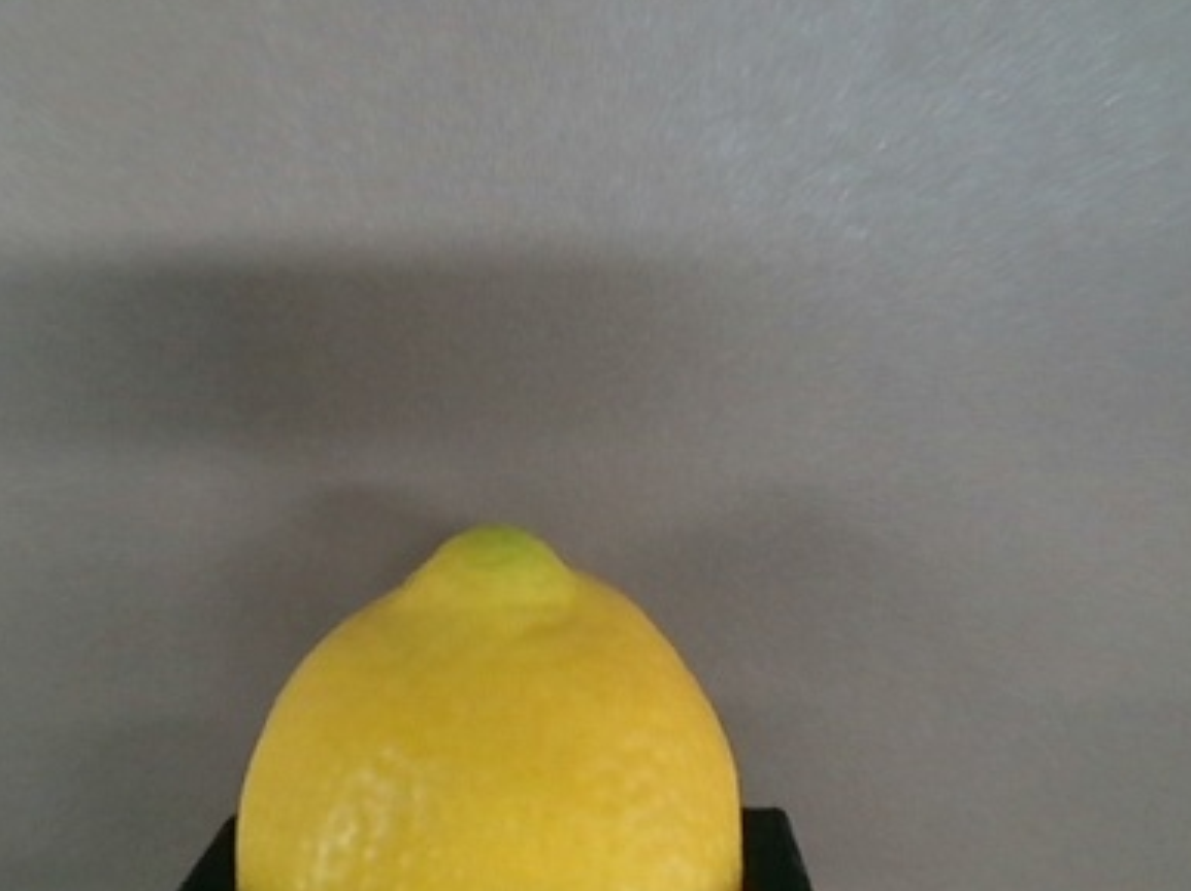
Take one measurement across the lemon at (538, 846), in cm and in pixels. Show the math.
Actual span ~ 5.7 cm
Endpoints: (239, 846), (737, 846)
Apparent span = 737 - 239 = 498 px
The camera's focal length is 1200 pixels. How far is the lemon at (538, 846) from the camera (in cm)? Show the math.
Distance from the camera = focal length * actual span / apparent span = 1200 * 5.7 / 498 = 13.7 cm
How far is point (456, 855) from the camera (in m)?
0.12
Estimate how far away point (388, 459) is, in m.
0.19
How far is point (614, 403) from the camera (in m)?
0.19
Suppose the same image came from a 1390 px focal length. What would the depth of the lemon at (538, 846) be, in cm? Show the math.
Distance from the camera = focal length * actual span / apparent span = 1390 * 5.7 / 498 = 15.9 cm
